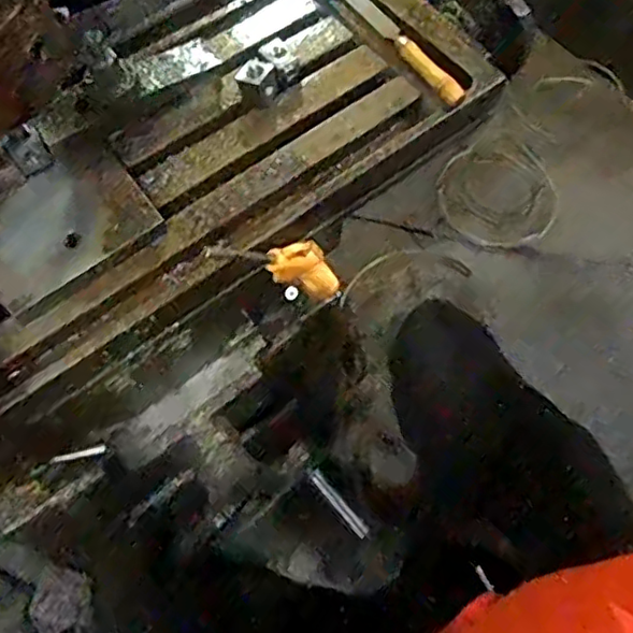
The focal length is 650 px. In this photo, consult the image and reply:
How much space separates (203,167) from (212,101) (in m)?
0.07

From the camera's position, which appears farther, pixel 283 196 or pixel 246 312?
pixel 246 312

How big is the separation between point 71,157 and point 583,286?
117.1 cm

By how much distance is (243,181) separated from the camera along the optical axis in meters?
0.53

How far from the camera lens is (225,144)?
53.9 cm

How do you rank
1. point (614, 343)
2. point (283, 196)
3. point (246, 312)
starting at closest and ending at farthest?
point (283, 196), point (246, 312), point (614, 343)

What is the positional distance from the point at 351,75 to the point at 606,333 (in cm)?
100.1

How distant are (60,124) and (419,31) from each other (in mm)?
345

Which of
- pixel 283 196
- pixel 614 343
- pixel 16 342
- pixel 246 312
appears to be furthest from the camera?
pixel 614 343

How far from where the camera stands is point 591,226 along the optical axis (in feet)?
4.60

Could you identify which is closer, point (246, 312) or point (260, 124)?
point (260, 124)

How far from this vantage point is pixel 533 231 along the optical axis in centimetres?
145.2

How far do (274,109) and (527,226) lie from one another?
3.400ft

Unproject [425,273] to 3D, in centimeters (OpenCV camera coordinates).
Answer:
(23.6, -10.3, 144.6)

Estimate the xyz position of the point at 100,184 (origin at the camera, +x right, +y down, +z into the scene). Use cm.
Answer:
(-17.0, -10.5, 49.6)

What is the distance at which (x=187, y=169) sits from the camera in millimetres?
533

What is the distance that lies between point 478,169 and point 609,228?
0.30 metres

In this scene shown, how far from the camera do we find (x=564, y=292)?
140.6cm

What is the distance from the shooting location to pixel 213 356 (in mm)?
635

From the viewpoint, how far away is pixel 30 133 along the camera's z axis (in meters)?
0.48

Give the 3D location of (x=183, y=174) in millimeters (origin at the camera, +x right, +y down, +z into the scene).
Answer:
(-112, -121, 531)

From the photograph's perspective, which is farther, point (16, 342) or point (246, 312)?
point (246, 312)

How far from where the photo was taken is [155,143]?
538 mm
